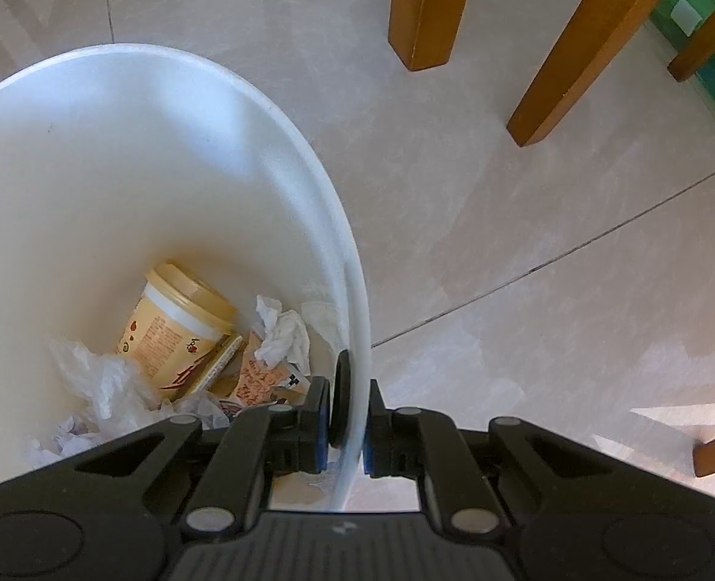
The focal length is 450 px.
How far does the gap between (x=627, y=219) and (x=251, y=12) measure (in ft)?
1.60

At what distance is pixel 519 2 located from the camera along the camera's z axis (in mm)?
505

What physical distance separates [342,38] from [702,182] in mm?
502

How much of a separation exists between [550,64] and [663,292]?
27.3 centimetres

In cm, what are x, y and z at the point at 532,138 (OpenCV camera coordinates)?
(17.9, -15.6, 41.6)

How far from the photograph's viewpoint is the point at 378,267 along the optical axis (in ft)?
1.22

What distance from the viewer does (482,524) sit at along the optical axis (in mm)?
56

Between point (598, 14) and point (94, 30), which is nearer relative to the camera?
point (598, 14)

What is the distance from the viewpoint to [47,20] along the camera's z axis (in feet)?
1.37

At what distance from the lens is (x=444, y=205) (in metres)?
0.40

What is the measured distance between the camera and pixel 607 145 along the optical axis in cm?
44.8

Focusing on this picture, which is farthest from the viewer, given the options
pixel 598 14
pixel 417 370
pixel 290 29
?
pixel 290 29

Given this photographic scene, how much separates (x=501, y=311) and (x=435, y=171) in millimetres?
144

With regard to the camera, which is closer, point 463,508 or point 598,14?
point 463,508

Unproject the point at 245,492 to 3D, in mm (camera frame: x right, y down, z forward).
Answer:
(-18, 31, 63)

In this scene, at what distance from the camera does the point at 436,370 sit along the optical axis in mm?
360

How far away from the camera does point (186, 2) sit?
1.437 ft

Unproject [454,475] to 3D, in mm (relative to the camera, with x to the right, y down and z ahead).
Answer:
(16, 31, 70)

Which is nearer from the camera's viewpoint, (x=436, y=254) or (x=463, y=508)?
(x=463, y=508)

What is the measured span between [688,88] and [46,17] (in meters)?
0.96

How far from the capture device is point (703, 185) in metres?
0.46

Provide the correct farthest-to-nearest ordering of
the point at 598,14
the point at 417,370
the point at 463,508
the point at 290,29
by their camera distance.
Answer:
the point at 290,29 → the point at 417,370 → the point at 598,14 → the point at 463,508

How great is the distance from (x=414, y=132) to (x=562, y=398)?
0.945 feet
